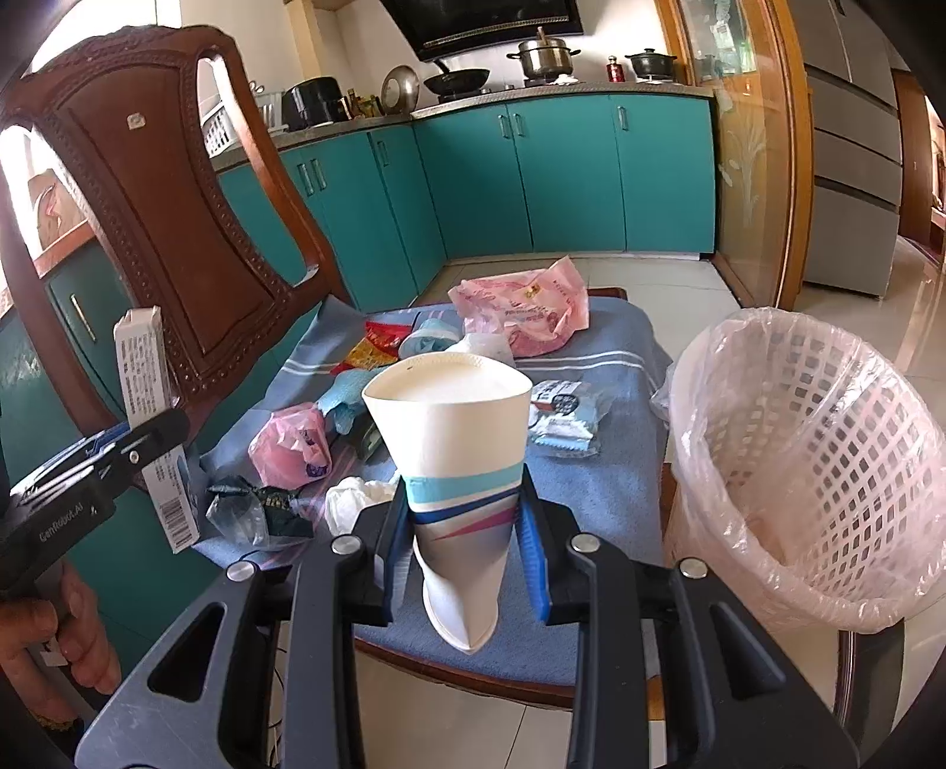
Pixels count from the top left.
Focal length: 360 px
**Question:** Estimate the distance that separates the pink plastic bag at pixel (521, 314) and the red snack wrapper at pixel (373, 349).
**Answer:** Around 16.8 centimeters.

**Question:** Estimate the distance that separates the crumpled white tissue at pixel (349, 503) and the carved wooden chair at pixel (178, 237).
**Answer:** Around 34.0 centimeters.

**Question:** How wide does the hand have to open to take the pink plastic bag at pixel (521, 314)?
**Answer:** Something like 8.4 centimeters.

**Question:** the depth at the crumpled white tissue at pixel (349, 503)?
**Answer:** Estimated at 20.6 centimeters.

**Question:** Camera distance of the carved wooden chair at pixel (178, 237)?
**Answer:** Around 27.4 centimeters.

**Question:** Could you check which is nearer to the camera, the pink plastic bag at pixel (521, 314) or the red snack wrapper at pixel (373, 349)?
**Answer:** the pink plastic bag

